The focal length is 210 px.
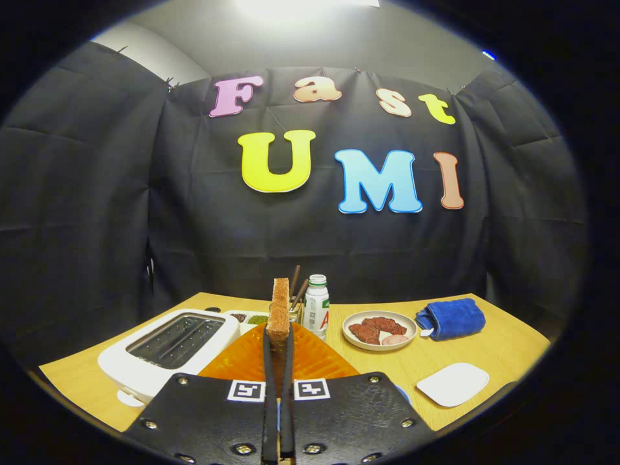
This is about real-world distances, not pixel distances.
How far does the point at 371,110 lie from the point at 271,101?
1.531 feet

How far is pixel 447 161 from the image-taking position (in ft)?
2.564

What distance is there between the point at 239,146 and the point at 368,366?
94.2cm

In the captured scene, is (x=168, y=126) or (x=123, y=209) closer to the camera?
(x=123, y=209)

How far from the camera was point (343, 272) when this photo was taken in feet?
2.571

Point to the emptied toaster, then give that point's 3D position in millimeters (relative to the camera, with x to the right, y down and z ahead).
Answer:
(168, 352), at (-151, 157, 151)

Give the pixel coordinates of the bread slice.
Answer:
[281,309]

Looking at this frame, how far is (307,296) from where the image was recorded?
1.381 ft

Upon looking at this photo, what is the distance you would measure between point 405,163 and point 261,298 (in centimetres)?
87.7

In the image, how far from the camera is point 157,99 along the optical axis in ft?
1.958

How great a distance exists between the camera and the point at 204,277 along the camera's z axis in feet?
2.450

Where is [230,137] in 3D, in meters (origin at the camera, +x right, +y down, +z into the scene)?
(-0.325, -0.473, 0.754)

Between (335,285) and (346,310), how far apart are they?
0.142 m

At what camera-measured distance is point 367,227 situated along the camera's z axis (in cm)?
78.3

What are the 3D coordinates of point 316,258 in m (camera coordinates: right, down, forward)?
(0.027, 0.109, 0.777)

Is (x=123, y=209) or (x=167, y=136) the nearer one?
(x=123, y=209)

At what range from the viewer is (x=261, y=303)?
2.310 feet

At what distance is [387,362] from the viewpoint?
35.1cm

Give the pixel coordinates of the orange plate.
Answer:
(313, 361)

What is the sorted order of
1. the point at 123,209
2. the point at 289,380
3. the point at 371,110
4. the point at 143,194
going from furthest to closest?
the point at 371,110 > the point at 143,194 > the point at 123,209 > the point at 289,380
